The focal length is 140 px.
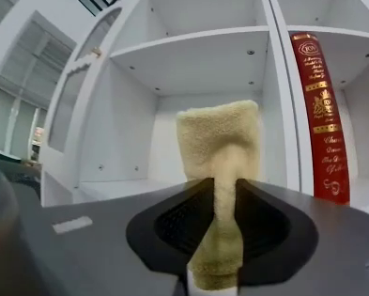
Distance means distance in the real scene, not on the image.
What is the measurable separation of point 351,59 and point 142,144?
2.077 feet

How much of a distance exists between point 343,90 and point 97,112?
705mm

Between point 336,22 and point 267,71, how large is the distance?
37.1 cm

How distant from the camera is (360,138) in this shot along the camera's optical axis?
0.20m

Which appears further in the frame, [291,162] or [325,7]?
[325,7]

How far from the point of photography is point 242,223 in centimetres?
9.9

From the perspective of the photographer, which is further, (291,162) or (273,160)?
(273,160)

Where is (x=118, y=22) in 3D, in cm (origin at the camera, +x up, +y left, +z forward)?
(34.9, 22.9, 33.0)

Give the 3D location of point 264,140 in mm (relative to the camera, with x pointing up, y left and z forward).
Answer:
(13, -220, 359)

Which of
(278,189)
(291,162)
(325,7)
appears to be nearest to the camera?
(278,189)

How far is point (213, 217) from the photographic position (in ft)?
0.39

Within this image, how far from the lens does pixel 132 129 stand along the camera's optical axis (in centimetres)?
44.3

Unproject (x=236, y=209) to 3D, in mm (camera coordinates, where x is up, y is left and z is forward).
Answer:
(-51, -38, 110)

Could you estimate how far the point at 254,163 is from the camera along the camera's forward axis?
0.11 metres

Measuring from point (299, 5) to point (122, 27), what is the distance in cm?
58.9

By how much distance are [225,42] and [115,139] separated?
1.187ft

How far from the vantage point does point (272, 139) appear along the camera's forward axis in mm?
247

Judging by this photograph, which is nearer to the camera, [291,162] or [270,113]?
[291,162]

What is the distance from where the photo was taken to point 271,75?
0.671 ft

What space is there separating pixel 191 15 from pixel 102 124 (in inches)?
19.33

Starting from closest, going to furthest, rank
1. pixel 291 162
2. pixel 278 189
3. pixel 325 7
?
pixel 278 189 → pixel 291 162 → pixel 325 7

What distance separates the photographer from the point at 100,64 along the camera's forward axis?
312mm

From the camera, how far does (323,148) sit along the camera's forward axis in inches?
4.56
